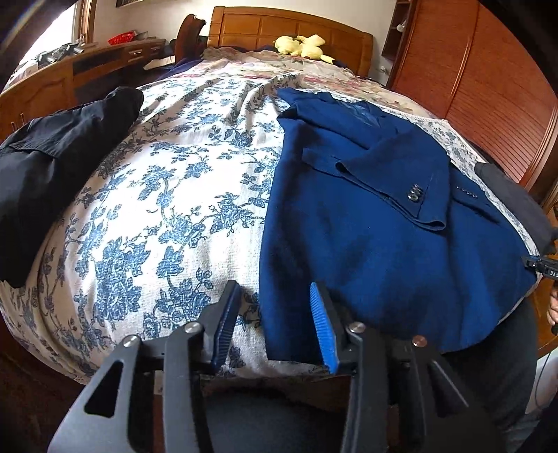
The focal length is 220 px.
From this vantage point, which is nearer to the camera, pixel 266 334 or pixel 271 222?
pixel 266 334

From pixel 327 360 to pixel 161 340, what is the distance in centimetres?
6.3

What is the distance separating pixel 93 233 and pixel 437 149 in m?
0.623

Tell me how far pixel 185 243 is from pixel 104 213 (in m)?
0.095

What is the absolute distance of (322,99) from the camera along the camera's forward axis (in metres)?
0.510

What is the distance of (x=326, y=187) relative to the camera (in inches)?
7.47

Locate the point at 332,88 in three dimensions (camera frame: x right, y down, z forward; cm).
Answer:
(24.3, -62.8, 76.3)

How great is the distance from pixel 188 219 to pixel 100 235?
0.080m

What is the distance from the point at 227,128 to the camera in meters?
0.286

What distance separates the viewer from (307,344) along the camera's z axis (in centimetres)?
9.2

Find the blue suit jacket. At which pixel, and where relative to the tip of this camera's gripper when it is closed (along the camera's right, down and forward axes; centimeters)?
(366, 227), offset (6.9, -3.8, 2.5)

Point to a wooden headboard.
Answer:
(276, 24)

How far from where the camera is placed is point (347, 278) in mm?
121

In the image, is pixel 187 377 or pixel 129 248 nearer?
pixel 187 377

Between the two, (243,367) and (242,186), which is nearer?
(243,367)

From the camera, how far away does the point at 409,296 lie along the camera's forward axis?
117mm

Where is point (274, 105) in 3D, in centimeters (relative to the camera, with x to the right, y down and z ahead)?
(-0.6, -26.0, 38.9)

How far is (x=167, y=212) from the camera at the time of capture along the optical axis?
15.1 cm

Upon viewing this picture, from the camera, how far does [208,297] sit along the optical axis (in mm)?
114
